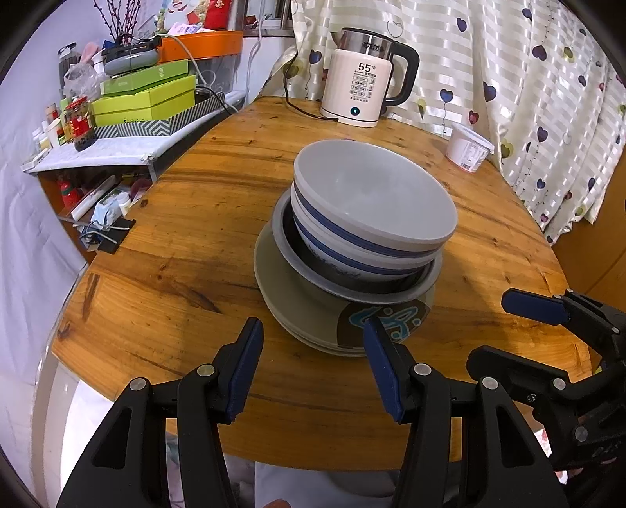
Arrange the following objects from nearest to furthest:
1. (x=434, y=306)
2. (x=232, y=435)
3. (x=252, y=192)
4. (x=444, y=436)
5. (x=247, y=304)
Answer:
(x=444, y=436)
(x=232, y=435)
(x=247, y=304)
(x=434, y=306)
(x=252, y=192)

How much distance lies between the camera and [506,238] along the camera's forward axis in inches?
12.32

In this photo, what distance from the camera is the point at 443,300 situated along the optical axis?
0.711ft

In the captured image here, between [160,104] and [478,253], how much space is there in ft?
2.04

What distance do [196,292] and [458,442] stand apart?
0.26 m

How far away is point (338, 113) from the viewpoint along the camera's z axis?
46.9 centimetres

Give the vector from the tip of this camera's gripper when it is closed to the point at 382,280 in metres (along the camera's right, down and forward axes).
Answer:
(0.042, -0.024, 0.007)

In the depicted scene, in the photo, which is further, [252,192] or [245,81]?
[245,81]

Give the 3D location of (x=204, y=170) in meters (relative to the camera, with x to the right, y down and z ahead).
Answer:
(-0.150, -0.129, 0.296)

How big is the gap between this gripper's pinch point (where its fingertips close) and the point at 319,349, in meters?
0.04

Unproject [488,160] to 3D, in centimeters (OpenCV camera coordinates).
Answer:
(60.8, -34.6, 60.1)

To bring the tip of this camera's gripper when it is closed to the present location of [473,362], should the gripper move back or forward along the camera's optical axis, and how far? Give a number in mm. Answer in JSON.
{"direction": "back", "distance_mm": 43}

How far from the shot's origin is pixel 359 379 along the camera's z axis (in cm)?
16.2

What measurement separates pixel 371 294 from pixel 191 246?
17.5 centimetres

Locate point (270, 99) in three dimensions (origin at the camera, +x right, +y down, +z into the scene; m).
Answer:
(-0.114, -0.463, 0.563)

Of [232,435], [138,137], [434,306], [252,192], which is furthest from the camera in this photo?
[138,137]

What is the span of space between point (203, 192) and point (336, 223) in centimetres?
21.9

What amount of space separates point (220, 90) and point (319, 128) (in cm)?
39.4

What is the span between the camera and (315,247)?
13.4 centimetres

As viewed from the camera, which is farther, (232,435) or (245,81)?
(245,81)

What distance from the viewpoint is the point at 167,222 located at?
0.752 ft

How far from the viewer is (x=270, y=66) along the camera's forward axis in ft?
1.84

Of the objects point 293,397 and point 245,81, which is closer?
point 293,397

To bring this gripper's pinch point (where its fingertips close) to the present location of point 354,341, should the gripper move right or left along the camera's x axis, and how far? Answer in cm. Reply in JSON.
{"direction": "right", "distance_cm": 2.8}

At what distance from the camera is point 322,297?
16.5cm

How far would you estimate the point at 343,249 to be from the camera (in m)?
0.12

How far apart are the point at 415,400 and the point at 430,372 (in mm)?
13
